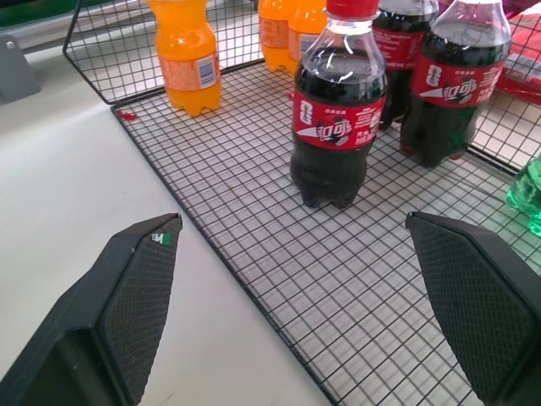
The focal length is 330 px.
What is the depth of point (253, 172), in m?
0.317
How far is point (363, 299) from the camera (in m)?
0.226
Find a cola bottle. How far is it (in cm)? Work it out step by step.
Position in the image: (336, 101)
Endpoints: (292, 101), (383, 105)
Apparent size = √((383 − 292)² + (105 − 101)²) = 91 px
True size ≈ 6.0 cm
Depth = focal length × true size / apparent size = 330 × 6.0 / 91 = 21.8 cm
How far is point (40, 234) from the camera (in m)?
0.267
